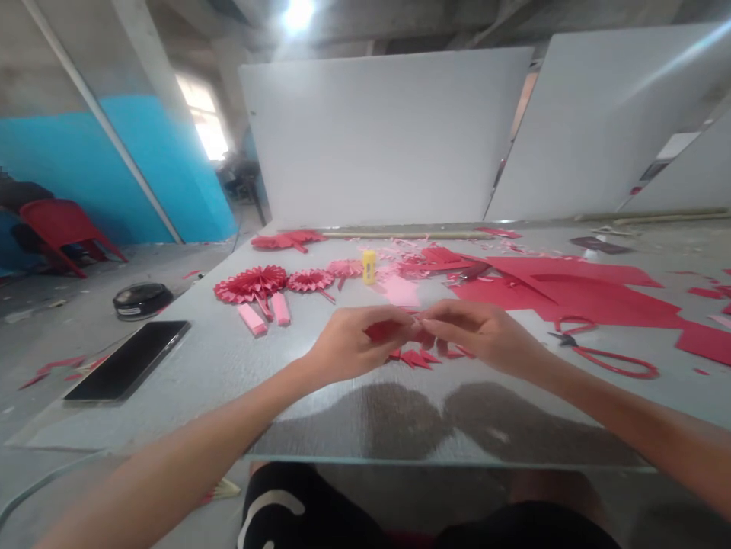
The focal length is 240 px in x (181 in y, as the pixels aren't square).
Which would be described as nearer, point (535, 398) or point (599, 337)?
point (535, 398)

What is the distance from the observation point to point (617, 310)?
0.47 m

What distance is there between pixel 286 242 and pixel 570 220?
109.9 centimetres

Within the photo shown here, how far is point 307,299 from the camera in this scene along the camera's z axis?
48.2 cm

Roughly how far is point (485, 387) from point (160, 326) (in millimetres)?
534

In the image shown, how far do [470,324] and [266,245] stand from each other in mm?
667

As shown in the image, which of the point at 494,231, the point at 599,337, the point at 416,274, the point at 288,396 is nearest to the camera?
the point at 288,396

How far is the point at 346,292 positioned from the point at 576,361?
370 millimetres

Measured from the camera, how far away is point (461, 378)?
1.055 ft

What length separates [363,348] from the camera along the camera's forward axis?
226 millimetres

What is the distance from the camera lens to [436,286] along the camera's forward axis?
53.3 cm

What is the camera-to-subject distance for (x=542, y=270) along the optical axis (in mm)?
586

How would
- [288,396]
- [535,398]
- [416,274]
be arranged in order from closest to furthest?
[288,396], [535,398], [416,274]

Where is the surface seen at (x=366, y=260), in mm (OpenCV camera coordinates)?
(0, -39, 494)

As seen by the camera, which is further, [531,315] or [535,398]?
[531,315]

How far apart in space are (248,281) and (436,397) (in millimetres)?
425

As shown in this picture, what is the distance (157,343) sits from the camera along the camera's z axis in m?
0.41

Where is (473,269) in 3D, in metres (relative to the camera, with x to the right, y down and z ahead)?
(0.250, -0.017, 0.599)

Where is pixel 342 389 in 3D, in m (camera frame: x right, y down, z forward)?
(-0.029, 0.189, 0.299)

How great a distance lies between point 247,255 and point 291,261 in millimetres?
157

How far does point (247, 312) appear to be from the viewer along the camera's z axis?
41.6 cm

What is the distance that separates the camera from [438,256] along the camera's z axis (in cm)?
66.3

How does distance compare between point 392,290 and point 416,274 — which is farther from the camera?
point 416,274
